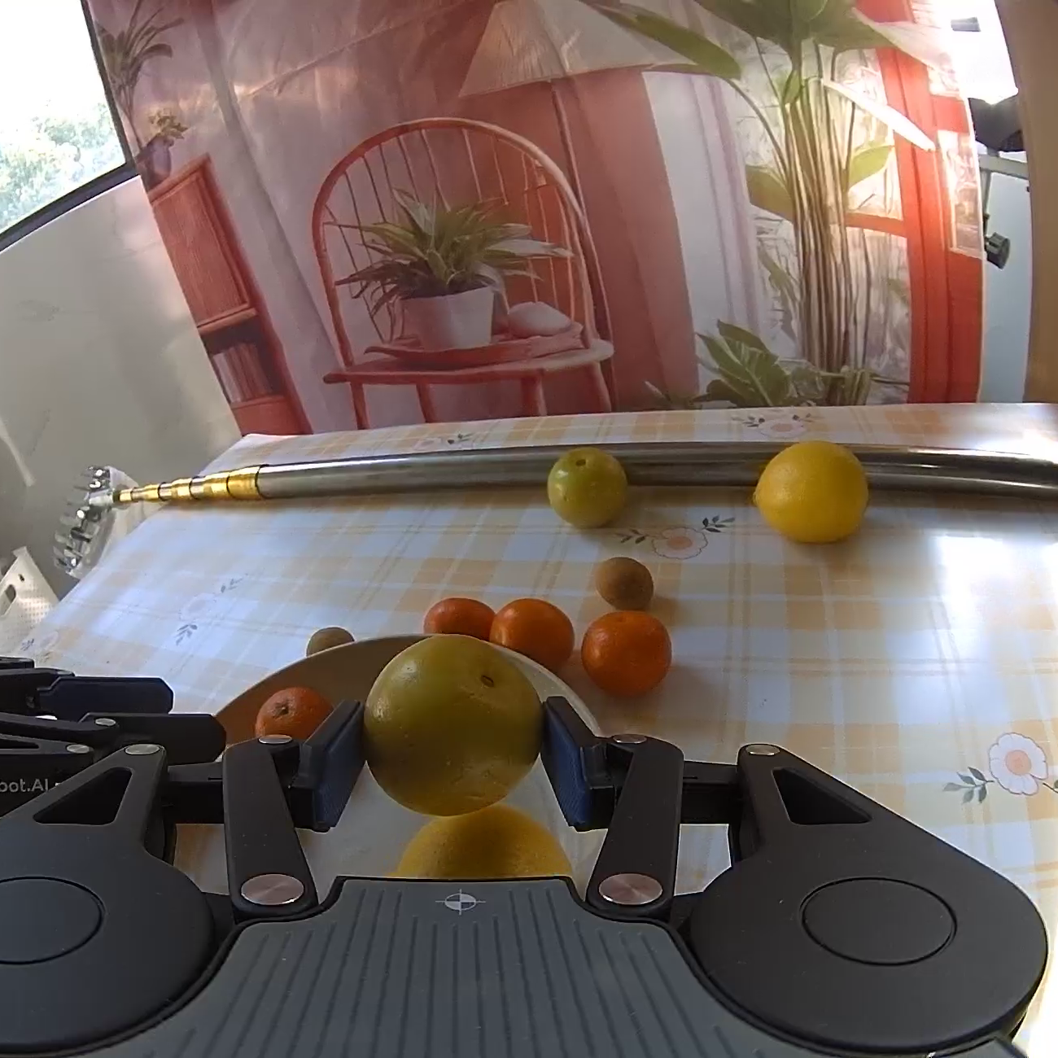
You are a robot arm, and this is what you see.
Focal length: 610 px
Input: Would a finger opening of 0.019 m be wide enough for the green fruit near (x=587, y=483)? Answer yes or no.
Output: no
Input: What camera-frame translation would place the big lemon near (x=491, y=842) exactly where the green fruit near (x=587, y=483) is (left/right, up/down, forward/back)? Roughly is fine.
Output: right by 0.07 m, up by 0.12 m, forward by 0.19 m
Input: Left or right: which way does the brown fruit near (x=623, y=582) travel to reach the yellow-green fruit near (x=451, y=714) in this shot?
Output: left
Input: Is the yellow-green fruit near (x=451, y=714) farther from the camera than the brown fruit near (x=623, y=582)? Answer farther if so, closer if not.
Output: closer
